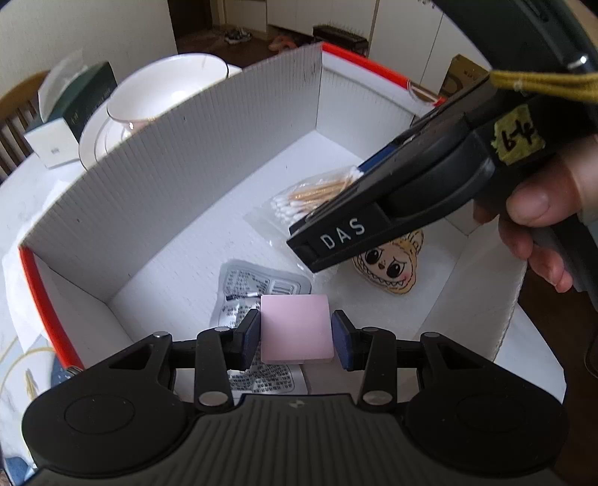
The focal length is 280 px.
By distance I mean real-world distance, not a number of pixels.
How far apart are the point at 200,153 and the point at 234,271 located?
0.09 metres

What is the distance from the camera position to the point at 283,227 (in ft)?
0.64

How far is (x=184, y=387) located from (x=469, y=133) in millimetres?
211

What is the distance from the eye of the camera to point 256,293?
0.19 m

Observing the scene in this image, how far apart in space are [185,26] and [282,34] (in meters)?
1.03

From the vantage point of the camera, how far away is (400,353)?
91mm

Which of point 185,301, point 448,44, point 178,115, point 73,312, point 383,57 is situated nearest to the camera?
point 73,312

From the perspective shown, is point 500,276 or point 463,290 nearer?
point 500,276

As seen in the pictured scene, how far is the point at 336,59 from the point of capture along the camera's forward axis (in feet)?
0.66

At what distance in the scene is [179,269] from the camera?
0.696 feet

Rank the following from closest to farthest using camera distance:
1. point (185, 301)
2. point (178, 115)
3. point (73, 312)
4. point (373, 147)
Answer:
point (73, 312) < point (178, 115) < point (185, 301) < point (373, 147)

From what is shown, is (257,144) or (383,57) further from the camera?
(383,57)

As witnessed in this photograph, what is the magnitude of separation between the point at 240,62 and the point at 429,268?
7.185ft

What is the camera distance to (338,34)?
1.40m

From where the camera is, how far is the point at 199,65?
223 mm

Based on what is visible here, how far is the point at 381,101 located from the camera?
20.7 cm

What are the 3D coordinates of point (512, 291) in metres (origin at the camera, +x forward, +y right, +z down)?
(0.102, 0.103, 0.020)

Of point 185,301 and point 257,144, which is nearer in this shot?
point 185,301

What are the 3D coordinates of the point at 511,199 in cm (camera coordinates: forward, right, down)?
(7.6, 7.6, -1.8)

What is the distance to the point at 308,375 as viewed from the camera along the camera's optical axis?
0.593 feet

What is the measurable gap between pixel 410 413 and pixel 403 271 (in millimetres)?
151

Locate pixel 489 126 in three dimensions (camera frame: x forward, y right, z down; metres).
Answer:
(0.061, 0.056, -0.035)

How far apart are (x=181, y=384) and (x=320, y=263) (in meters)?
0.14
